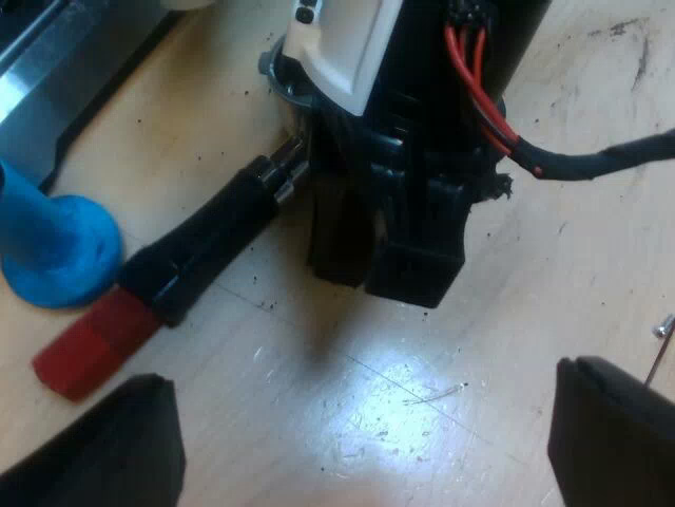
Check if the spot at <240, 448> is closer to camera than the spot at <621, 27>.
Yes
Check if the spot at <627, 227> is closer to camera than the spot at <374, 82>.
No
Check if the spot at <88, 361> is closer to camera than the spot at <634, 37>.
Yes
